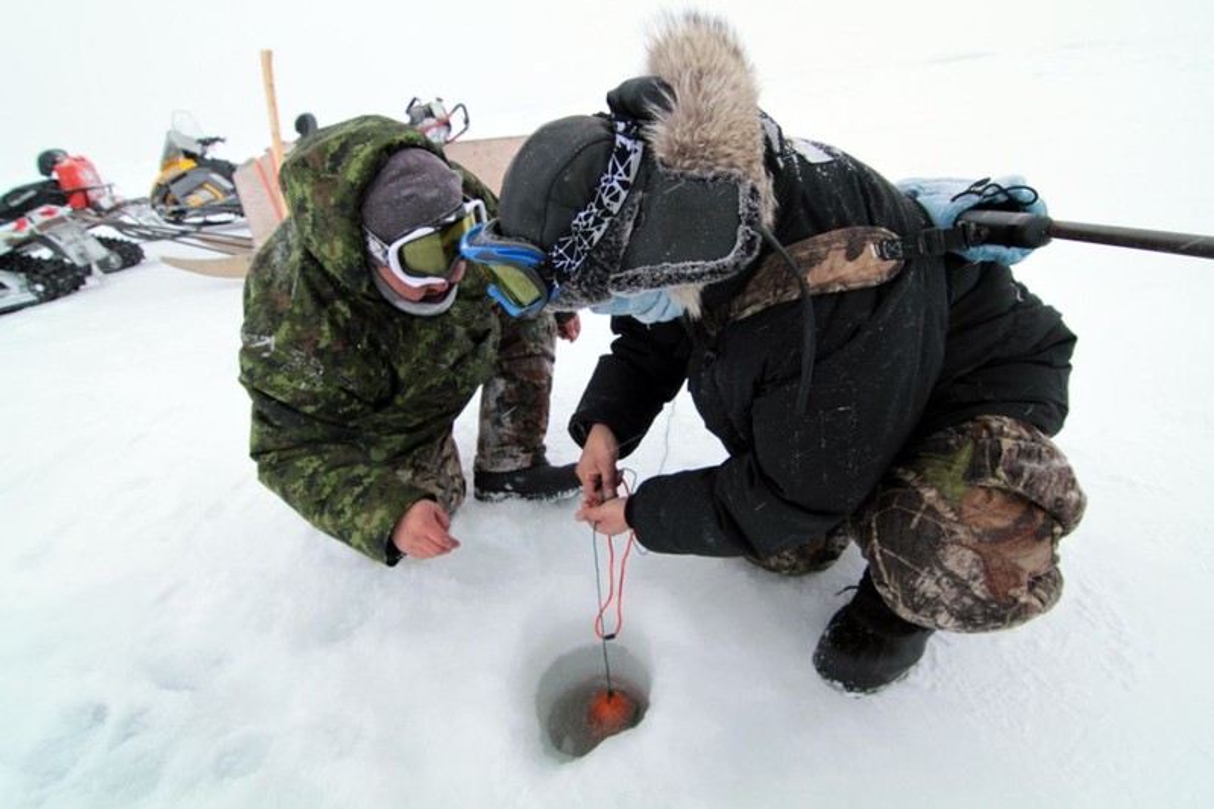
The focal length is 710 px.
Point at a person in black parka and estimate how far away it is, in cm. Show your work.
Pixel: (803, 360)
Edges: (594, 119), (1031, 615)
Span in the image = √((1031 - 594)² + (615 - 119)²) = 661 px
Actual span ≈ 93.0 cm
Distance = focal length × actual span / span in the image = 710 × 93.0 / 661 = 99.9 cm
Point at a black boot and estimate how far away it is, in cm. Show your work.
Pixel: (868, 644)
Edges: (821, 674), (908, 621)
Span in the image = √((908 - 821)² + (674 - 621)²) = 102 px
Actual span ≈ 16.6 cm
Distance = focal length × actual span / span in the image = 710 × 16.6 / 102 = 115.5 cm
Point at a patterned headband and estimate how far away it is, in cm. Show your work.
Pixel: (601, 204)
Edges: (554, 293), (639, 128)
Span in the image = √((639 - 554)² + (293 - 128)²) = 186 px
Actual span ≈ 22.5 cm
Distance = focal length × actual span / span in the image = 710 × 22.5 / 186 = 85.9 cm
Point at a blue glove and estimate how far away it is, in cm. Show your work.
Pixel: (974, 196)
Edges: (897, 184), (1043, 214)
Span in the image = √((1043 - 897)² + (214 - 184)²) = 149 px
Actual span ≈ 21.2 cm
Distance = focal length × actual span / span in the image = 710 × 21.2 / 149 = 101.0 cm
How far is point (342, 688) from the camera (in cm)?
128.7
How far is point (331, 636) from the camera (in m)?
1.389
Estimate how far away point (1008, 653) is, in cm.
120.9
